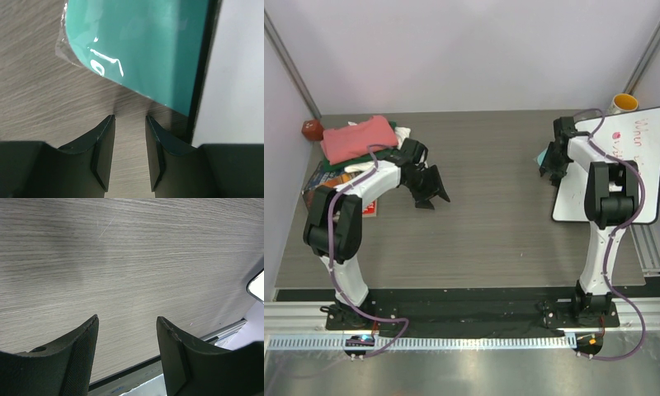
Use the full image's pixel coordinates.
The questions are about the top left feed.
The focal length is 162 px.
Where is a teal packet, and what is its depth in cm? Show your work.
Location: (144, 46)
Edges: (66, 35), (198, 58)
Apparent span = sqrt((198 - 66)**2 + (58 - 35)**2) = 134 px
True span ~ 10.2 cm
Distance = focal length * true span / apparent span = 162 * 10.2 / 134 = 12.3 cm
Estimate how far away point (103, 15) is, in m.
0.115
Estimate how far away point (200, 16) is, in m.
0.106
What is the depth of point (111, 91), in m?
0.145
